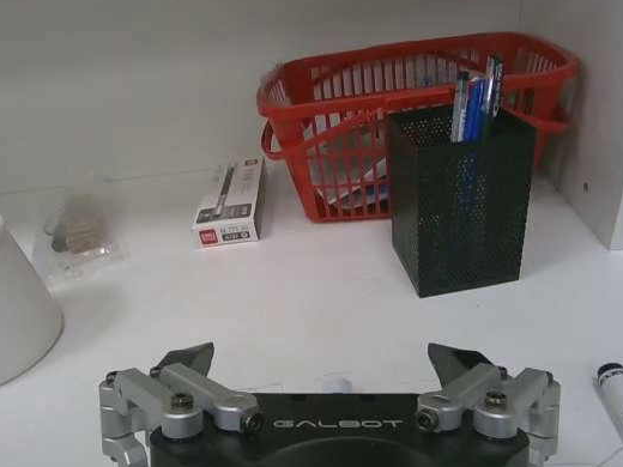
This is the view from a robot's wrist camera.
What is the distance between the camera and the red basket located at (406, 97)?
Roughly 33.6 centimeters from the viewpoint.

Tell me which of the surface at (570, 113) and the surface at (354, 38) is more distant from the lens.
My answer is the surface at (354, 38).

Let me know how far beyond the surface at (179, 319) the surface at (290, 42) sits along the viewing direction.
Something like 15.8 centimeters.

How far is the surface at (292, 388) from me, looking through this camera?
I'd say 27.4 centimeters.

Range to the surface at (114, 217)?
50.4 centimeters or so.

